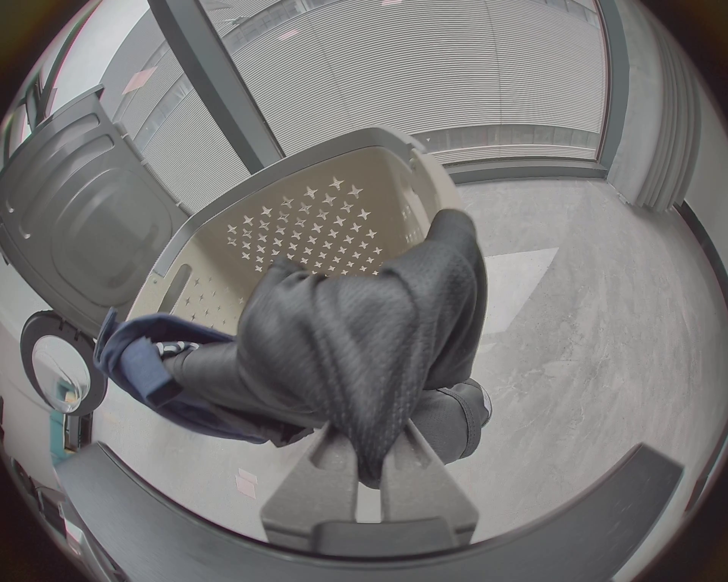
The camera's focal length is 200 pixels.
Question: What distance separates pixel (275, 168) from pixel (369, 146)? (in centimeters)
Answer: approx 13 centimeters

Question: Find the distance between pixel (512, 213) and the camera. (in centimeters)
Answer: Pixel (512, 213) sits about 51 centimeters away.

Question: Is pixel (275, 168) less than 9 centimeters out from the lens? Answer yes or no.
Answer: no

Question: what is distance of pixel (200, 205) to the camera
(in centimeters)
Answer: Roughly 77 centimeters from the viewpoint.

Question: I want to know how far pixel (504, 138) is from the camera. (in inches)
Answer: The depth is 21 inches.

